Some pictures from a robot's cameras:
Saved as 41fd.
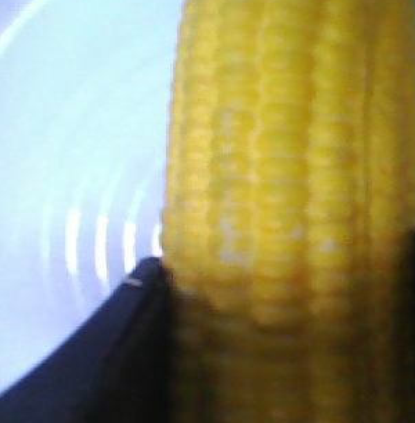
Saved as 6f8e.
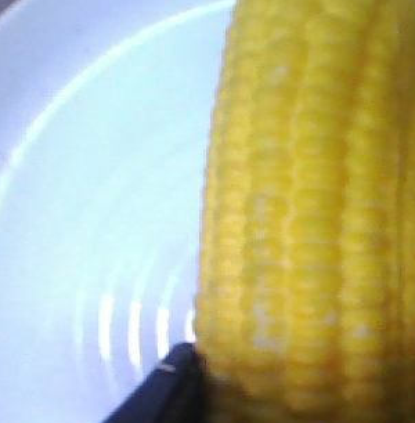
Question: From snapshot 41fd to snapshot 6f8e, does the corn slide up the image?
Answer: No

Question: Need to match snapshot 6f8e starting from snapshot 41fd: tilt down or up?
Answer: Up

